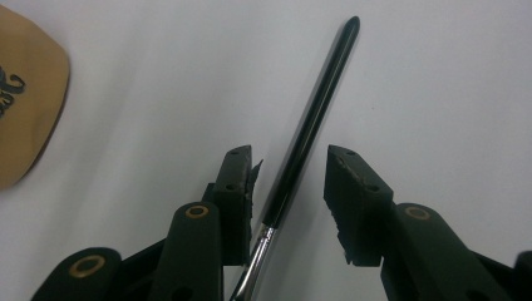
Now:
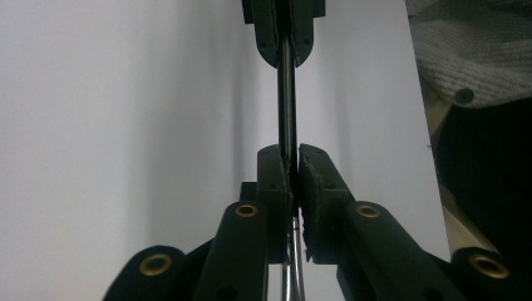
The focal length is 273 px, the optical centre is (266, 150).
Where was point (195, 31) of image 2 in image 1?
out of view
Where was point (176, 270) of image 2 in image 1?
on the gripper
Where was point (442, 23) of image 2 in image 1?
out of view
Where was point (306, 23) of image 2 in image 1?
moved
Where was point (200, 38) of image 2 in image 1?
out of view
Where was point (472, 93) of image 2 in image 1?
out of view
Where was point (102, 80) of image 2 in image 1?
out of view
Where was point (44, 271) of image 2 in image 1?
out of view
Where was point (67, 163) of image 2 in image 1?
out of view
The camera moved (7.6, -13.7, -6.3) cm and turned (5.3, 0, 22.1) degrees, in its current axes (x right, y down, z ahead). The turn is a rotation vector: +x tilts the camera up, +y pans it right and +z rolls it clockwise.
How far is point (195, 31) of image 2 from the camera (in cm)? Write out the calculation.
In image 1: out of view, so can't triangulate
Depth by eye ≈ 23.1 cm
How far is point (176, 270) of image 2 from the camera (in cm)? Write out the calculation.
In image 1: it moves with the camera, so can't triangulate
Depth by eye ≈ 5.5 cm
